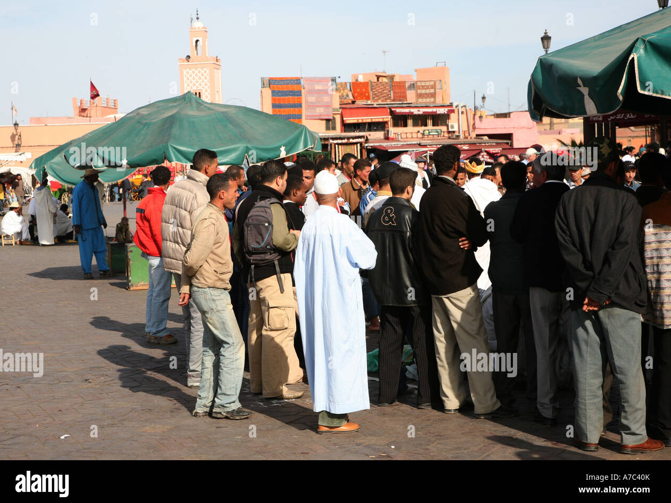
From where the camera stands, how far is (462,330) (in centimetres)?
583

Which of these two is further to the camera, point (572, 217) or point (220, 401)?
point (220, 401)

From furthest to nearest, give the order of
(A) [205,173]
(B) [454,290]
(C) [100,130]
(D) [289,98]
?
(D) [289,98] → (C) [100,130] → (A) [205,173] → (B) [454,290]

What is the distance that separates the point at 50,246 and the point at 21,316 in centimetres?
1145

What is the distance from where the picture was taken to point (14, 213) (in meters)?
22.5

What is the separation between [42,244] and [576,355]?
63.6 feet

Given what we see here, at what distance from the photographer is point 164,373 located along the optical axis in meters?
7.47

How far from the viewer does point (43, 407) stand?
6289mm

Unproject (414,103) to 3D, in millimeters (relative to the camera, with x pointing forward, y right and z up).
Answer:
(61290, 6474, 12147)

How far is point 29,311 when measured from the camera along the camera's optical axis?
36.4 ft

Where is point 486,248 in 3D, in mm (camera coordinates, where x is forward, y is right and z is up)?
(7529, 1526, 35)

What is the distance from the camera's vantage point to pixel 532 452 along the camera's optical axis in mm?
4921

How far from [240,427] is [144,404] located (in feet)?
3.74

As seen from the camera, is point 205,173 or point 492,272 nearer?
point 492,272

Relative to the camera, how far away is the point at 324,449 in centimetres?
511

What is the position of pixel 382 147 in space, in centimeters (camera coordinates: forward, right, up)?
(5150, 325, 721)

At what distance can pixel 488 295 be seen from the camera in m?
6.89

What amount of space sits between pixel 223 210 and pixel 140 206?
329cm

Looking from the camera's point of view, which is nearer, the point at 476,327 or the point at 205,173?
the point at 476,327

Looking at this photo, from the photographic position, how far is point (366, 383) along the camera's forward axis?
5.52 m

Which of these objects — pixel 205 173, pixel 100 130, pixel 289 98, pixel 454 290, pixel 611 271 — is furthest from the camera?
pixel 289 98

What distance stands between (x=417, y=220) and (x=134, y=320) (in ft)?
18.4

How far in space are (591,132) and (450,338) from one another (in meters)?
17.5
